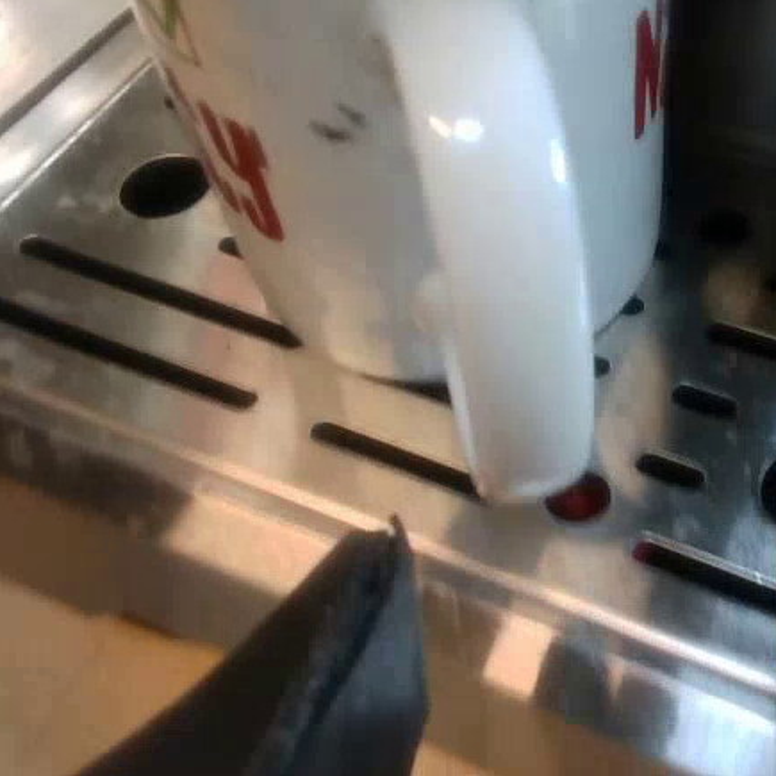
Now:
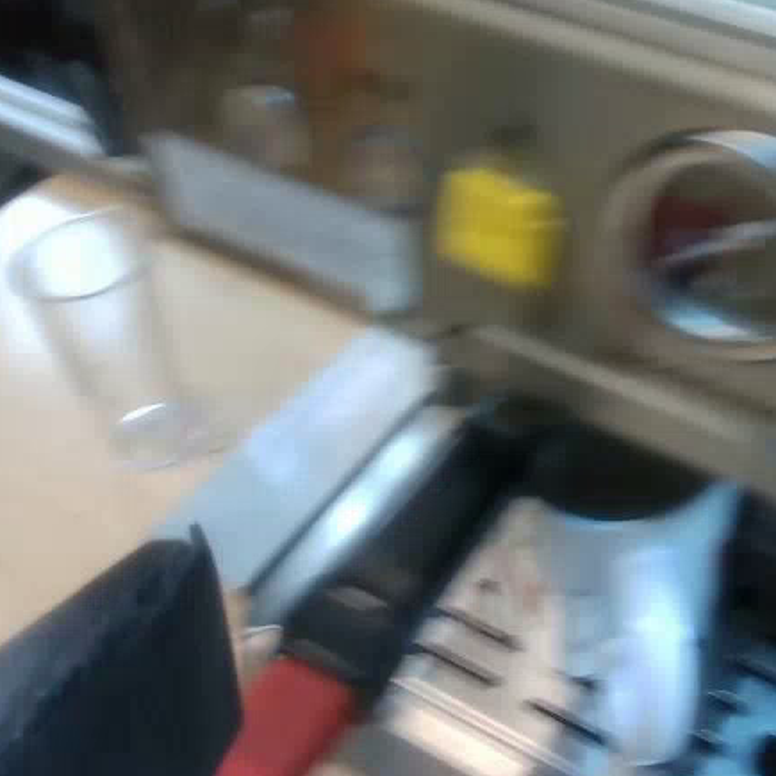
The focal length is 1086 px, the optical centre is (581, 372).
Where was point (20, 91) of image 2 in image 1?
out of view
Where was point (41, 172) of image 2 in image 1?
out of view
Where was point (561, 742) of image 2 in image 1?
[312, 452]
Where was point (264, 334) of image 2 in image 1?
out of view
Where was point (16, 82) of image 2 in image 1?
out of view
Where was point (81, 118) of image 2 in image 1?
out of view
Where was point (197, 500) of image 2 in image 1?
out of view
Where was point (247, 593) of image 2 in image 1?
out of view
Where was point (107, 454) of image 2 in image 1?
out of view
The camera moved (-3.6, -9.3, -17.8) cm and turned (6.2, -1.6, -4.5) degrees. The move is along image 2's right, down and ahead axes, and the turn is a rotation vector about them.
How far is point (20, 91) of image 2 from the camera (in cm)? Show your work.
Same point in image 1: out of view, so can't triangulate
Estimated depth: about 70.8 cm
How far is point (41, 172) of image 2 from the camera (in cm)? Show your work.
Same point in image 1: out of view, so can't triangulate
Estimated depth: about 69.1 cm
